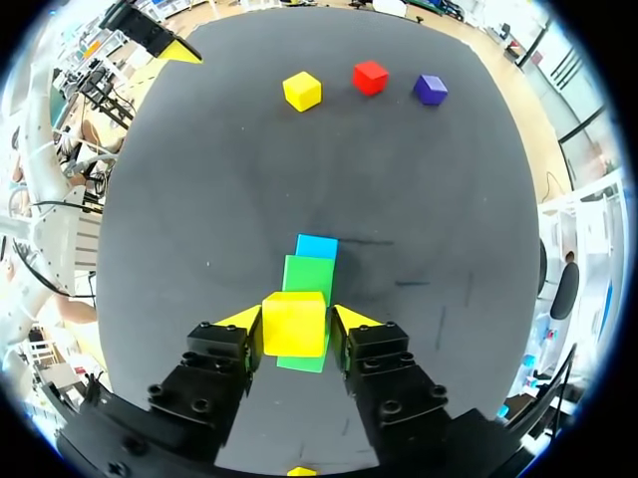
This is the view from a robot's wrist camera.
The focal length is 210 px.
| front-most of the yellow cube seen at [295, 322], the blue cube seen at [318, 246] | the yellow cube |
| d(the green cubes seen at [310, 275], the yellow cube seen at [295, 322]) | 4 cm |
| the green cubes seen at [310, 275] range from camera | 13 cm |
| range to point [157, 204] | 20 cm |
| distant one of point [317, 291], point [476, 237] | point [476, 237] |
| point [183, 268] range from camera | 19 cm |
